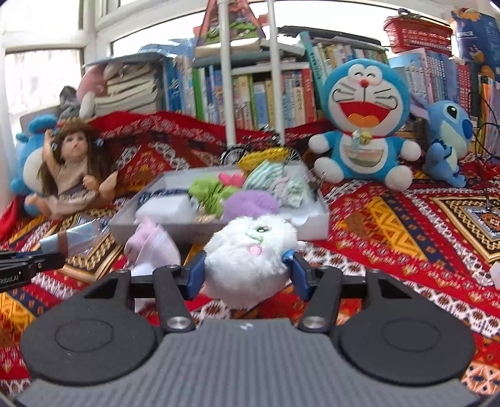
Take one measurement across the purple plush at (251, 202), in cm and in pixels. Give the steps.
Real size ≈ 7.0 cm
Endpoints: (223, 207), (275, 199)
Size in pixels = sqrt((275 - 223)^2 + (207 - 199)^2) = 53 px
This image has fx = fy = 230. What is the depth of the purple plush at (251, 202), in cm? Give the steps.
Depth = focal length * real size / size in pixels = 230 * 7.0 / 53 = 30.4 cm
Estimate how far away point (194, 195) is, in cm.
32.8
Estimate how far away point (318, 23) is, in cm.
52.7
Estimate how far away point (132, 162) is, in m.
0.52
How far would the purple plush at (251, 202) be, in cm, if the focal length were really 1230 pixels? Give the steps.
Depth = focal length * real size / size in pixels = 1230 * 7.0 / 53 = 162.5 cm
